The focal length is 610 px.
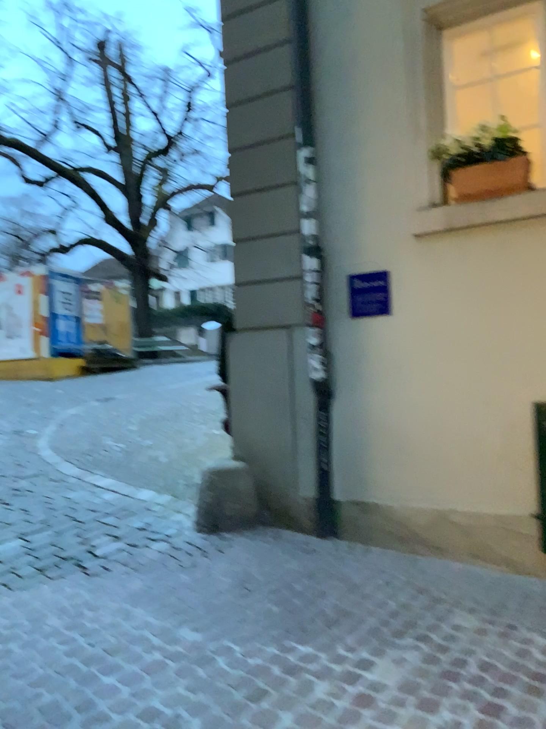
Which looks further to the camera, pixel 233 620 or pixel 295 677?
pixel 233 620

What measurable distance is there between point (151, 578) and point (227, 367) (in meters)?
1.62

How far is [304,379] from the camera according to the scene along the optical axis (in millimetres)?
4039

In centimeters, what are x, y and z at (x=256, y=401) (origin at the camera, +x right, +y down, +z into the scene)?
(-11, 31, 424)

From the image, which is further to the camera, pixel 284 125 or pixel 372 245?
pixel 284 125

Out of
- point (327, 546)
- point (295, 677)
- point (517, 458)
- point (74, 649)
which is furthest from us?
point (327, 546)

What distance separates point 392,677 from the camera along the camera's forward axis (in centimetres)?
234

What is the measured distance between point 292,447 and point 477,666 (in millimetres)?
1931

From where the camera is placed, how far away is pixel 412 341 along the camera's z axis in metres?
3.71

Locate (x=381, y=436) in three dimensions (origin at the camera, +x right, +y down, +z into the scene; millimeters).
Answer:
(688, 497, 3820)

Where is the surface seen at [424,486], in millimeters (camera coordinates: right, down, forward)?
(923, 791, 3689)

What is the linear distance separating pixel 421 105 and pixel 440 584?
276cm

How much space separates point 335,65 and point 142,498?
336 centimetres

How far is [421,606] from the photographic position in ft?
9.65

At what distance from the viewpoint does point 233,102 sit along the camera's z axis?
431cm

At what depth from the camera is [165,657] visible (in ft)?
8.10

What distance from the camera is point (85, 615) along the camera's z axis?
2822 mm

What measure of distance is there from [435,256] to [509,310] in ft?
1.76

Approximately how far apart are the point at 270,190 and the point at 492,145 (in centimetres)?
145

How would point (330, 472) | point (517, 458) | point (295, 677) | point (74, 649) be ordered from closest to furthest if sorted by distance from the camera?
point (295, 677) → point (74, 649) → point (517, 458) → point (330, 472)

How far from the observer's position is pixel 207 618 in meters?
2.82

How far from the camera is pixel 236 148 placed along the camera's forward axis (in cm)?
431

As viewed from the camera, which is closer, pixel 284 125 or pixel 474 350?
pixel 474 350
